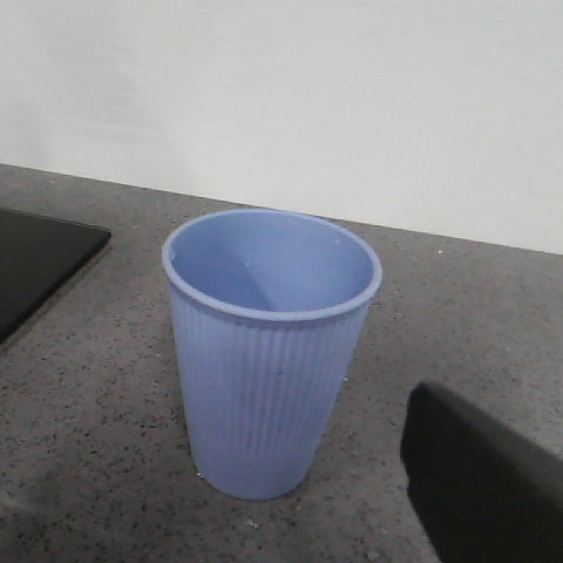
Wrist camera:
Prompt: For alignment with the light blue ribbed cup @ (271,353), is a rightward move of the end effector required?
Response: yes

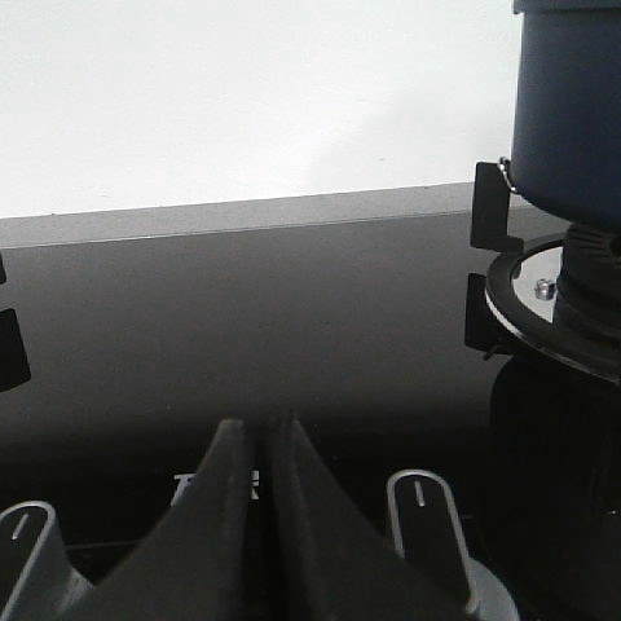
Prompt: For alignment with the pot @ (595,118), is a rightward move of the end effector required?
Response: yes

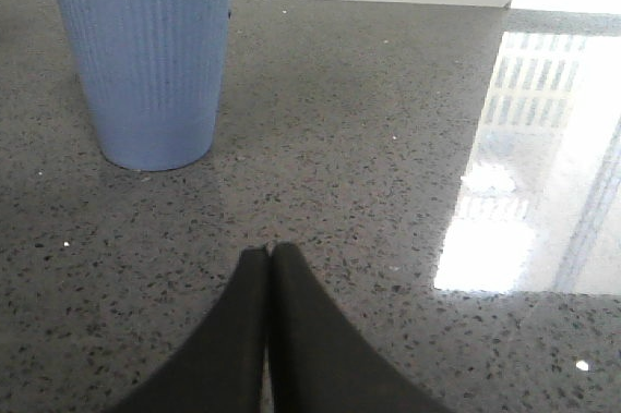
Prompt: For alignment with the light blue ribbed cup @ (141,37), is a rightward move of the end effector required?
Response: no

